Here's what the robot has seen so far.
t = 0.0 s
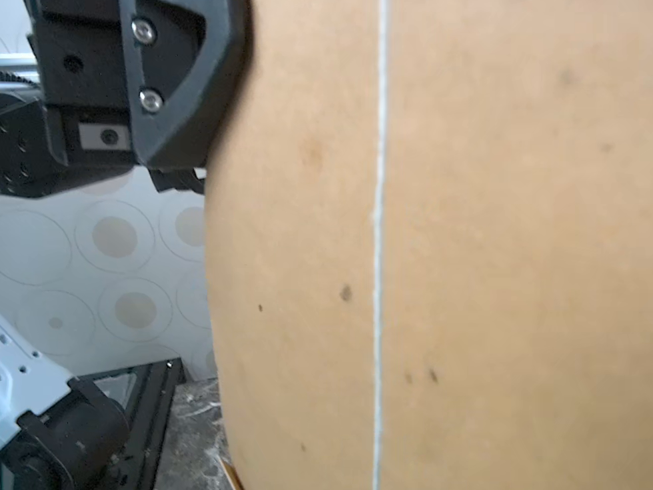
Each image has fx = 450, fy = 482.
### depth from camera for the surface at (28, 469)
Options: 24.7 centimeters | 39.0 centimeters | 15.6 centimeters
39.0 centimeters

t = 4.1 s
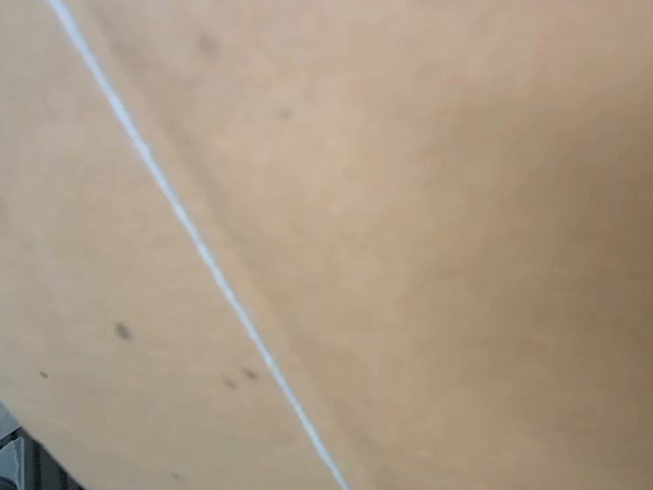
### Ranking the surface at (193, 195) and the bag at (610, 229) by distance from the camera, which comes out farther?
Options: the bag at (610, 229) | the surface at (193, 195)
the surface at (193, 195)

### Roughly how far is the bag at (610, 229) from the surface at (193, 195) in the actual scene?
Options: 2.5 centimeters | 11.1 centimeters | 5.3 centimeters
5.3 centimeters

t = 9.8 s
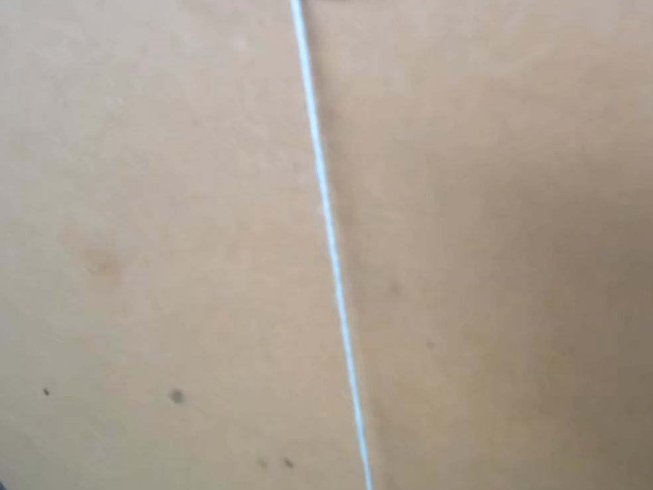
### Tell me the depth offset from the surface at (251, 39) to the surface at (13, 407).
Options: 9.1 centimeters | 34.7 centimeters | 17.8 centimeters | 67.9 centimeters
9.1 centimeters

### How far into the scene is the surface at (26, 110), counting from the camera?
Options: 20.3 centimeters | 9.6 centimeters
9.6 centimeters

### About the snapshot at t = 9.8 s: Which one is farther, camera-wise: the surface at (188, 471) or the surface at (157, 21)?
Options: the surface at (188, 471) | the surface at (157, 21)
the surface at (188, 471)

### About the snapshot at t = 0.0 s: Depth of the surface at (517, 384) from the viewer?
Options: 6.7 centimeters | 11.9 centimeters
6.7 centimeters

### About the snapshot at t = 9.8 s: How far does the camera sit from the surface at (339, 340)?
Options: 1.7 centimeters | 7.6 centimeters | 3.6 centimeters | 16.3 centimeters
7.6 centimeters

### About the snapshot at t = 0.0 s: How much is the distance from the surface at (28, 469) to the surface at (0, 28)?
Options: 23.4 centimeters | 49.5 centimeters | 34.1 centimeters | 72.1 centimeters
49.5 centimeters

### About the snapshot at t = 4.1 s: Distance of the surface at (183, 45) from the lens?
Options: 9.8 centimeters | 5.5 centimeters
5.5 centimeters

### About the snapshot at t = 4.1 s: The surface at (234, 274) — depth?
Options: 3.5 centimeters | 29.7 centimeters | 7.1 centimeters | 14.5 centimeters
7.1 centimeters

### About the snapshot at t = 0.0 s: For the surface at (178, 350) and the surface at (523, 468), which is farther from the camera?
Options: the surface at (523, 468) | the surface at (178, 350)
the surface at (178, 350)

